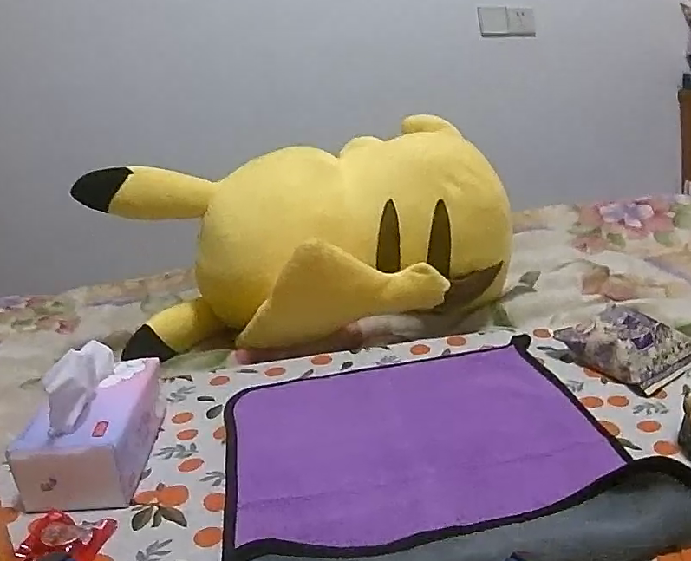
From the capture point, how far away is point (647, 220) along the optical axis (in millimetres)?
1086

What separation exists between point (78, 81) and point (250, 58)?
18.91 inches

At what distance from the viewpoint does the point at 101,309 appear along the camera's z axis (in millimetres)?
954

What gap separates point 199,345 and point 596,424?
1.620 feet

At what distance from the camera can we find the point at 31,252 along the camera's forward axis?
1.754m

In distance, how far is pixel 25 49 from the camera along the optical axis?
158.9 cm

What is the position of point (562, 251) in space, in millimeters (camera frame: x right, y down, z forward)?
(346, -57, 999)

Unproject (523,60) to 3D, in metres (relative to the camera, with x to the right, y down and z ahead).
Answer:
(0.526, -0.670, 1.799)

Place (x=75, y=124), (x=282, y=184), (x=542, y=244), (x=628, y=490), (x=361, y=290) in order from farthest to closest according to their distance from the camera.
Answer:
(x=75, y=124) → (x=542, y=244) → (x=282, y=184) → (x=361, y=290) → (x=628, y=490)

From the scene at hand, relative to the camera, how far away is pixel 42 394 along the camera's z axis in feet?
2.287

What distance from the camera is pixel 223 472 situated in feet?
1.548

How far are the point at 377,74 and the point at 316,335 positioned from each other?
124.3 cm

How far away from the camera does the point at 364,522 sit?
397mm

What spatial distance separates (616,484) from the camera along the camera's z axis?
37.7cm

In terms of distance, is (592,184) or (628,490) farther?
(592,184)

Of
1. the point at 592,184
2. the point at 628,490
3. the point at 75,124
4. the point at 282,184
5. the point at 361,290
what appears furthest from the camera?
the point at 592,184

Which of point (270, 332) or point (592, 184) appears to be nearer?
point (270, 332)

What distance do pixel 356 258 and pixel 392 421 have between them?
20.9 cm

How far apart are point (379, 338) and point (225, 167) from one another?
115.8 centimetres

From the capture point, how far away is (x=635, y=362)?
549 millimetres

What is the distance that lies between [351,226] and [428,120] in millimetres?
212

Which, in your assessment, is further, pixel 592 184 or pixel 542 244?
pixel 592 184

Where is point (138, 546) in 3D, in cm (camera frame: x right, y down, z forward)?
(-14.0, 17.7, 39.3)
